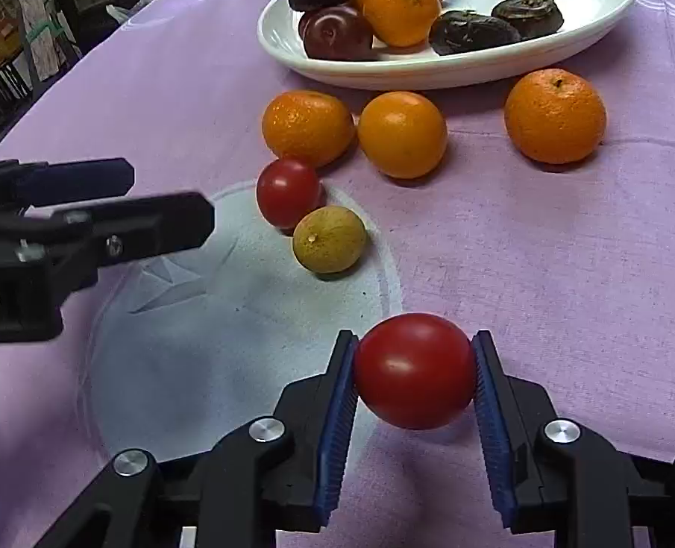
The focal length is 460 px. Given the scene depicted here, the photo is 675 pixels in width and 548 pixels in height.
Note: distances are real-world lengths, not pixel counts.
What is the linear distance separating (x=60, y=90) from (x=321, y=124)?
0.44 meters

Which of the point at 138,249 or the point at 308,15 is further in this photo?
the point at 308,15

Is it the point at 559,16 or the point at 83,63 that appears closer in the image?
the point at 559,16

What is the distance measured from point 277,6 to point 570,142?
0.798 ft

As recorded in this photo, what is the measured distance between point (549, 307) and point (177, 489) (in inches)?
4.89

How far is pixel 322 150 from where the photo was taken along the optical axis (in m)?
0.20

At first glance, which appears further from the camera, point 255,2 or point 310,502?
point 255,2

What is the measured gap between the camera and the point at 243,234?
212 mm

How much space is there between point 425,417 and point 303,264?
0.283 ft

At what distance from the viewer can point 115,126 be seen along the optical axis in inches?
13.24

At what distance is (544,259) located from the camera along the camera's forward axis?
153mm

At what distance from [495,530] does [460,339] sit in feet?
0.19

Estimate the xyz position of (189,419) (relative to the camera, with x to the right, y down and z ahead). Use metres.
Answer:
(-0.058, 0.056, 0.165)

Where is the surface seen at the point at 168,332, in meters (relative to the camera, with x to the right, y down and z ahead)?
(-0.075, 0.026, 0.193)

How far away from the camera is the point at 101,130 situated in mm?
344

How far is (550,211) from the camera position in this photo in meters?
0.16

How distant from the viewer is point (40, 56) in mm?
1514

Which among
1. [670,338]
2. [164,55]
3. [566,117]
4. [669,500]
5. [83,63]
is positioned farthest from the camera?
[83,63]

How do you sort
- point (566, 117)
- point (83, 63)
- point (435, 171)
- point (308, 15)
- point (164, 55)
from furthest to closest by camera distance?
point (83, 63) > point (164, 55) > point (308, 15) > point (435, 171) > point (566, 117)

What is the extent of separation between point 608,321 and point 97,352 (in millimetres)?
219

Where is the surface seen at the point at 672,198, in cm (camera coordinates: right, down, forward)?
(13.0, -2.7, 14.4)

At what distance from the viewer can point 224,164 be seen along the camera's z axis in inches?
9.76

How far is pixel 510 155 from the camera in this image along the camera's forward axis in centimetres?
18.6
